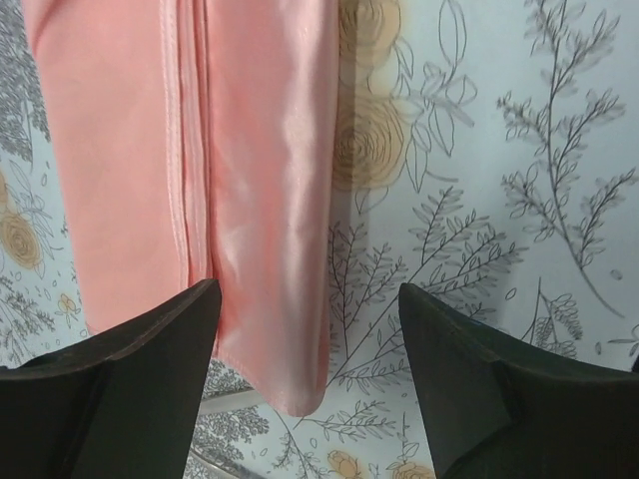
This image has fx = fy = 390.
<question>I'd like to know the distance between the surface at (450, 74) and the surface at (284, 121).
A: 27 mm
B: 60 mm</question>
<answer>B</answer>
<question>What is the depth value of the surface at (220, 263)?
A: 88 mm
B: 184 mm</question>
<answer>B</answer>
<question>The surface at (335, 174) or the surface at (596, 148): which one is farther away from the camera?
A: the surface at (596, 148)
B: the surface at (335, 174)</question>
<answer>B</answer>
